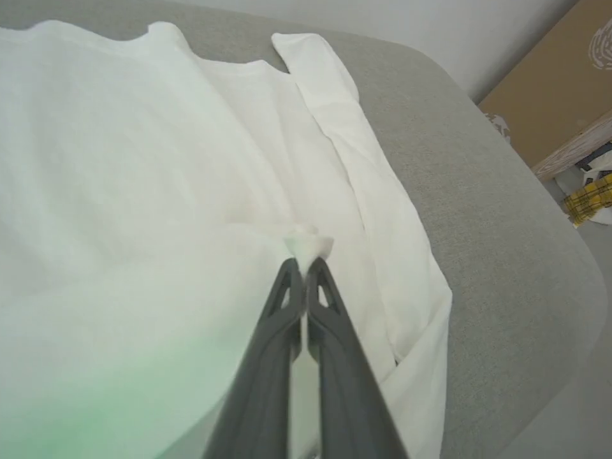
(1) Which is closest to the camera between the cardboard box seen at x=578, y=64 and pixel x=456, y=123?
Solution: Pixel x=456, y=123
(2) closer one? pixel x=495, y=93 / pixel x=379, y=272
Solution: Pixel x=379, y=272
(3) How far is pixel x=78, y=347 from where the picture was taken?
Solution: 5.0 inches
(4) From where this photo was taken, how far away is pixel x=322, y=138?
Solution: 9.9 inches
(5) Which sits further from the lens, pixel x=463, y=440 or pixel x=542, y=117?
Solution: Pixel x=542, y=117
